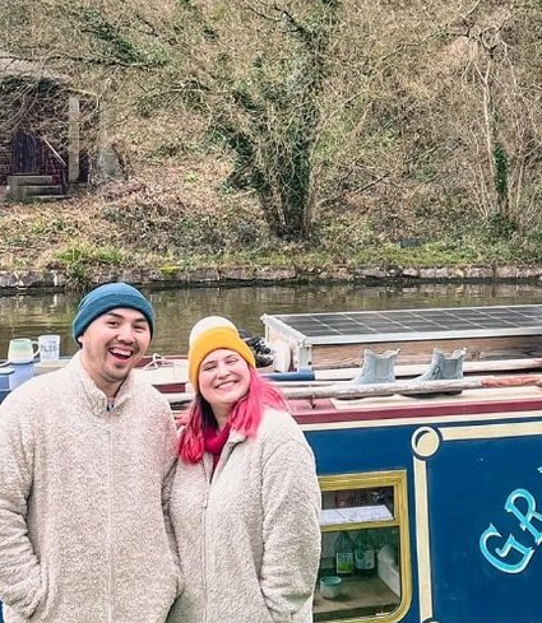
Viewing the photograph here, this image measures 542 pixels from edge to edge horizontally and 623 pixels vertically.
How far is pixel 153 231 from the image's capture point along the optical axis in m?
25.1

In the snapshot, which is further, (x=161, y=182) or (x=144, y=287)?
(x=161, y=182)

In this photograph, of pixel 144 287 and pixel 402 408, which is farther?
pixel 144 287

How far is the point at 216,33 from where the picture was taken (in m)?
22.2

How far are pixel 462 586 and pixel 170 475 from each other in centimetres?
184

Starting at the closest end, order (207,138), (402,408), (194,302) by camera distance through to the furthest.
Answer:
1. (402,408)
2. (194,302)
3. (207,138)

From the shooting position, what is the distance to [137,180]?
91.3 ft

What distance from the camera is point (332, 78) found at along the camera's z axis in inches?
886

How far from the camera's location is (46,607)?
10.1ft

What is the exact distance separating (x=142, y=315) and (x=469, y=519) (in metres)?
2.00

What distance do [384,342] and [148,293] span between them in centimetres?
1606

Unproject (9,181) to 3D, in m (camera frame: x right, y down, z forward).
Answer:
(-6.02, -3.00, 29.10)

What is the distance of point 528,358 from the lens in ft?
18.1

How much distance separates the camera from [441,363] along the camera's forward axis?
4904 millimetres

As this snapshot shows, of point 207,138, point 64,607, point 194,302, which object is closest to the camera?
point 64,607

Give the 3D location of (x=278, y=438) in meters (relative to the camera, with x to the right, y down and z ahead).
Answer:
(0.02, 0.32, 3.11)

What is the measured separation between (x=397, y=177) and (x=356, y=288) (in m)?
4.47

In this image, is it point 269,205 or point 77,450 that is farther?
point 269,205

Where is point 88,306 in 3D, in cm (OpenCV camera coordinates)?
(-47, -1, 322)

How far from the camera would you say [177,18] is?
22267 mm

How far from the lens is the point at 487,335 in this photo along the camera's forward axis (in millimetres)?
5593

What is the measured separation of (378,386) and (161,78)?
18.8 metres

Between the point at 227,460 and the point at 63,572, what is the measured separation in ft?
1.62
